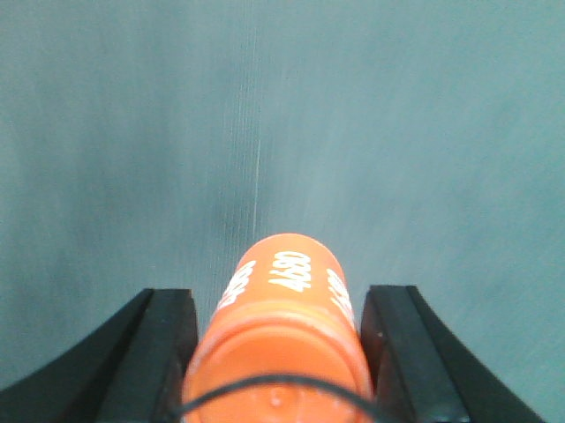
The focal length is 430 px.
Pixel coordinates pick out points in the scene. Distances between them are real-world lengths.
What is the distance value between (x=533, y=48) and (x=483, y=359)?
0.22 m

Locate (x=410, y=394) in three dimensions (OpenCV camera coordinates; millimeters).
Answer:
(23, 33, 72)

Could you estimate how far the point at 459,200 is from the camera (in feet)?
0.91

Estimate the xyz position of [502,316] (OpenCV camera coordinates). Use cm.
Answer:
(14.1, 7.7, 26.7)

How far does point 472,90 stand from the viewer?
11.63 inches

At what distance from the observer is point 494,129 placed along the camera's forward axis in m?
0.29

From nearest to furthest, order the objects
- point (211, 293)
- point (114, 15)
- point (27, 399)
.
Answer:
1. point (27, 399)
2. point (211, 293)
3. point (114, 15)

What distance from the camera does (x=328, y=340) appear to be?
9.2 centimetres

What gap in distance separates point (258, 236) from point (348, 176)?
69 mm

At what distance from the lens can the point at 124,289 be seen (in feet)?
0.88

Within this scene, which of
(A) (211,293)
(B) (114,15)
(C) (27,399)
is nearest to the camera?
(C) (27,399)

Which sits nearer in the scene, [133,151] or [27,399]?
[27,399]

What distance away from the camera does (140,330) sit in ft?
0.29

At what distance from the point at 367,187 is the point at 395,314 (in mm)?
190

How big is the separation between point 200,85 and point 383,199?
140 millimetres

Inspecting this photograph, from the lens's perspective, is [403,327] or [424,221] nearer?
[403,327]

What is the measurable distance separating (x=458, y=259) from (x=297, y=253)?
0.17 m

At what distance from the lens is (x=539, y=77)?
30.9 centimetres

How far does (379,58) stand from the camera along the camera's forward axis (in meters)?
0.29

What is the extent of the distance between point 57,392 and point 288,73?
25.0cm

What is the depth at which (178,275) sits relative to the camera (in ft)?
0.88

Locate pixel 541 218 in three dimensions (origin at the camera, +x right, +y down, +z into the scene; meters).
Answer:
(0.171, 0.018, 0.278)

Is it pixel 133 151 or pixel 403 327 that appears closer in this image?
pixel 403 327
